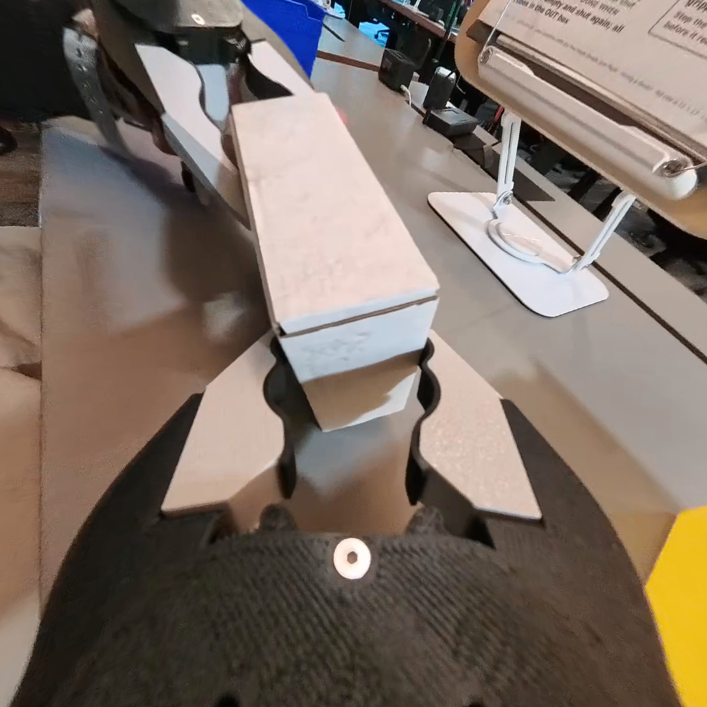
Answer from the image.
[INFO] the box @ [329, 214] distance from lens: 4 inches.
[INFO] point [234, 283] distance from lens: 9 inches.
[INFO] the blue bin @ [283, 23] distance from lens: 15 inches.
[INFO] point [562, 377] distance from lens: 10 inches.
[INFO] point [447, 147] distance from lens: 21 inches.
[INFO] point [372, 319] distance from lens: 4 inches.
